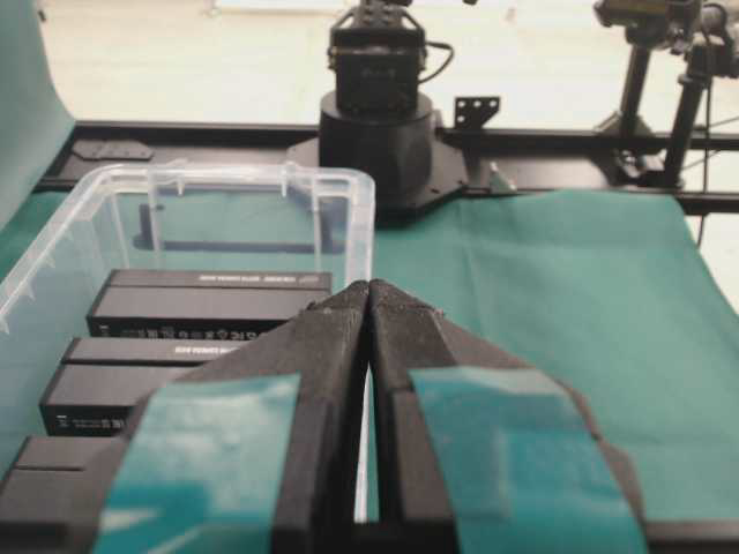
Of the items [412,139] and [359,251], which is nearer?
[359,251]

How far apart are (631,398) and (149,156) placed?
2.860 feet

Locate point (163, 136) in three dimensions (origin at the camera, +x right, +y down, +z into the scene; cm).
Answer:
(-25.2, -17.5, 95.2)

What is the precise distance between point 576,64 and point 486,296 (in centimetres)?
214.6

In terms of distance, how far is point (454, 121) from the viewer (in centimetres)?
95.1

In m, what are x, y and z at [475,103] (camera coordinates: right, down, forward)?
(0.148, -0.215, 0.936)

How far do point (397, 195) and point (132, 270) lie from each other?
0.363 m

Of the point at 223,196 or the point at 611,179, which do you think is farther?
the point at 611,179

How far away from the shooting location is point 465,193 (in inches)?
32.37

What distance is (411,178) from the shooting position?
80.1 centimetres

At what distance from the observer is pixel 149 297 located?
46.6 centimetres

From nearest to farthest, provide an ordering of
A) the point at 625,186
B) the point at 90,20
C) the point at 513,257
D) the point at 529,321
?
the point at 529,321 → the point at 513,257 → the point at 625,186 → the point at 90,20

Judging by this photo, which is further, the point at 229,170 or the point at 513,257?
the point at 513,257

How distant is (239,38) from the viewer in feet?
8.508

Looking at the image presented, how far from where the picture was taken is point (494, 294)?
66.9 cm

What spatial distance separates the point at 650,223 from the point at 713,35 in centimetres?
19.6

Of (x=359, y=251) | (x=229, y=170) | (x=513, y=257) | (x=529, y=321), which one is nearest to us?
(x=529, y=321)

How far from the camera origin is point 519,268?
2.320ft

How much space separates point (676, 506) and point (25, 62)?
869 mm

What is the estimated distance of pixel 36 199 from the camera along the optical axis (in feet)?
2.650

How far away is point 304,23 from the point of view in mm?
2782

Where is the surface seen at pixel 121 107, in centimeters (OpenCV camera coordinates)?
(-65.0, -45.2, 202.0)

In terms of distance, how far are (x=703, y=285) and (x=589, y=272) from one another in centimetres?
10.5
